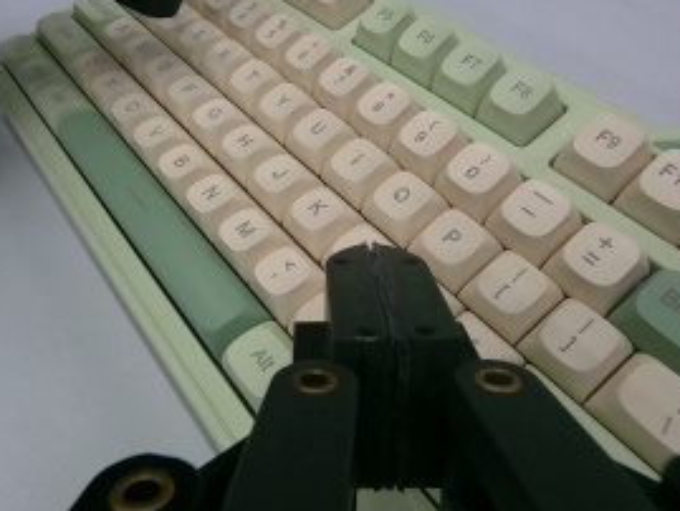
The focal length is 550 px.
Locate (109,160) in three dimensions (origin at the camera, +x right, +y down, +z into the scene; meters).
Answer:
(-0.077, -0.032, 0.182)

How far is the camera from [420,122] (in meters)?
0.16

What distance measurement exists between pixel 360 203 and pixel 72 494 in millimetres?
114

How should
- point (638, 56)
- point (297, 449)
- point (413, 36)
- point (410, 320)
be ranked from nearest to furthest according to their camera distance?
point (297, 449) → point (410, 320) → point (413, 36) → point (638, 56)

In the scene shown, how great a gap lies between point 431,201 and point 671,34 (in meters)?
0.14

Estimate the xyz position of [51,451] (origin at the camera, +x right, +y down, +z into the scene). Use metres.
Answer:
(-0.084, 0.057, 0.157)

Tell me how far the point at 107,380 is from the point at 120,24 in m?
0.15

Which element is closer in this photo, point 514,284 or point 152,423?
point 514,284

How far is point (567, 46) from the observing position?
21.8cm

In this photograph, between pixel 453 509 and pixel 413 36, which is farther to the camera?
pixel 413 36

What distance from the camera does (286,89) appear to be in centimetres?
18.1

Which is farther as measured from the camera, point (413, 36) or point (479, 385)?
point (413, 36)

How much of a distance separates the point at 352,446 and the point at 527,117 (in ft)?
0.40

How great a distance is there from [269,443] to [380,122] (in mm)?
123

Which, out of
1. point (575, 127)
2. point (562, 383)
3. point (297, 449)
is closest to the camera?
point (297, 449)

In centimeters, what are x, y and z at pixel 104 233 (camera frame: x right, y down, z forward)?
(-7.4, -0.7, 17.0)

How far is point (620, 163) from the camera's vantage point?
0.14 m

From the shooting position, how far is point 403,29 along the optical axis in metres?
0.18

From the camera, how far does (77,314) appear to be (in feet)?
0.60

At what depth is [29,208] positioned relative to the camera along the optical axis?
21.5 cm

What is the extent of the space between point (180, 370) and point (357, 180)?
2.78 inches

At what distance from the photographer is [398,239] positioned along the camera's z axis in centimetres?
14.8

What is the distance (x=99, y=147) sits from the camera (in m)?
0.19
